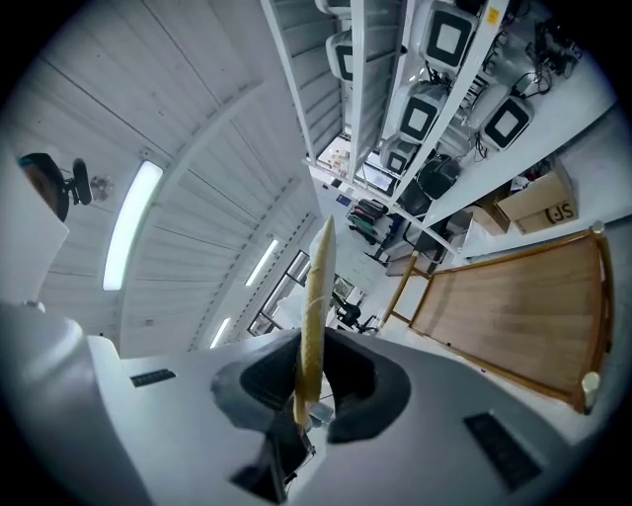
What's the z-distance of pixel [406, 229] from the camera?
Approx. 1.73 m
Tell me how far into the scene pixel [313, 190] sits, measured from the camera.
Approx. 3.38 m
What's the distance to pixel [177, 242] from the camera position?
Approx. 1.50 m
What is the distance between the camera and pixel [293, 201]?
Approx. 3.42 m
